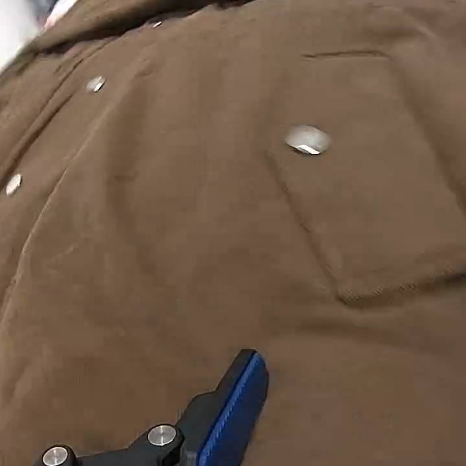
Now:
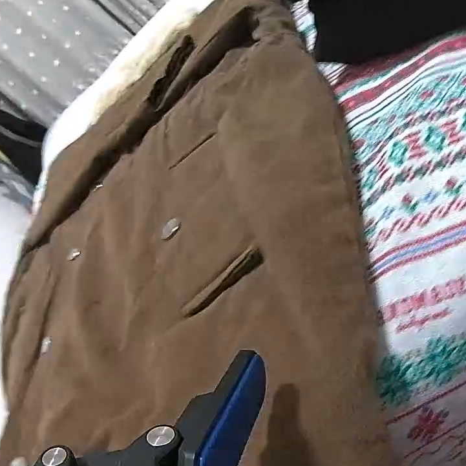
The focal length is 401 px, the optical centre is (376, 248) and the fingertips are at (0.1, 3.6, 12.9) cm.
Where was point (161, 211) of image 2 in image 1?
[287, 106]
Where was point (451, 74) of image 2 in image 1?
out of view
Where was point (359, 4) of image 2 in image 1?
out of view
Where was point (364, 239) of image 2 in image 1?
out of view
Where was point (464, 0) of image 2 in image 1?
out of view
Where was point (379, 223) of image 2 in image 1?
out of view
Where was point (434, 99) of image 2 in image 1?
out of view
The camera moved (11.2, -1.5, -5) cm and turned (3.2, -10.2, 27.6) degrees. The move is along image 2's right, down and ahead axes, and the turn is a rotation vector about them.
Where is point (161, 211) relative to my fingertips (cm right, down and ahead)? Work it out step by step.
In image 1: (287, 106)
Lens distortion: too large to triangulate
Estimated depth ≈ 25.4 cm
Right of the camera ≈ -15.2 cm
Down from the camera ≈ -2.6 cm
From the fingertips = (right, down, depth) - fingertips = (-15.2, -2.6, 25.4) - (0.1, 3.6, 12.9) = (-15.3, -6.2, 12.5) cm
Between the fingers? no
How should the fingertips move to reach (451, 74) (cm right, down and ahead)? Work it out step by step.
In image 1: out of view, so can't triangulate
Estimated depth ≈ 18.4 cm
Right of the camera ≈ 3.8 cm
Down from the camera ≈ -8.7 cm
From the fingertips = (right, down, depth) - fingertips = (3.8, -8.7, 18.4) - (0.1, 3.6, 12.9) = (3.7, -12.3, 5.5) cm
Between the fingers? no
